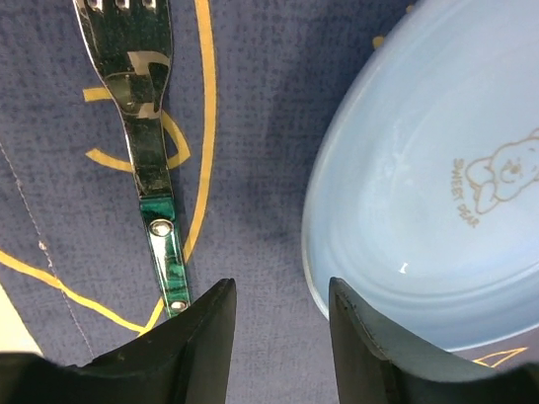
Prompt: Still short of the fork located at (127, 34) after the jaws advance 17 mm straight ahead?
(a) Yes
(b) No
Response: (a)

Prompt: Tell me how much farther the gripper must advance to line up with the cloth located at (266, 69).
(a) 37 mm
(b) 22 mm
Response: (a)

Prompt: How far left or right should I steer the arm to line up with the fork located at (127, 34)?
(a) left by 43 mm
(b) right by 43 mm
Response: (a)

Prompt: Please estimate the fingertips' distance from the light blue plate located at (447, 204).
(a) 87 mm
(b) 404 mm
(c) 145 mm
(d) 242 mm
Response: (a)

